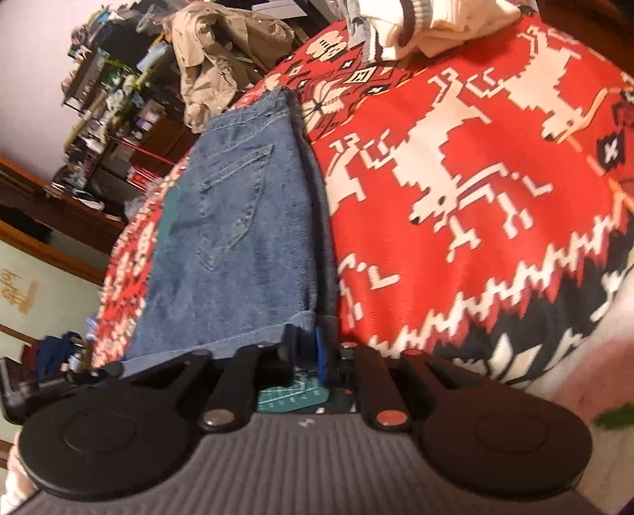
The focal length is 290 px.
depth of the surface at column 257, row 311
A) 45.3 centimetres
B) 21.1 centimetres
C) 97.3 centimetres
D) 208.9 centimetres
B
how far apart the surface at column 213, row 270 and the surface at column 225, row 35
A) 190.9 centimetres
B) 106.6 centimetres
B
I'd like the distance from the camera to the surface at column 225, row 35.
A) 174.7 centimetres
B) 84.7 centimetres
B
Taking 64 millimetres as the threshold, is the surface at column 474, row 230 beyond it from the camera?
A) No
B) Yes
B
